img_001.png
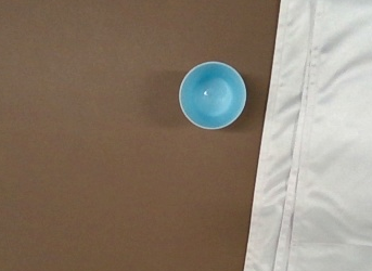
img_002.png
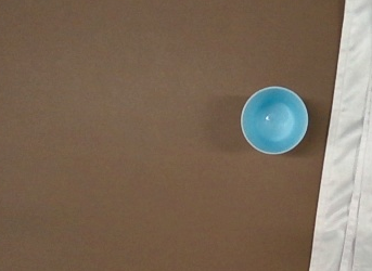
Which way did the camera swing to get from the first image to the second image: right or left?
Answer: left
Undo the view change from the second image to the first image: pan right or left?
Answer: left
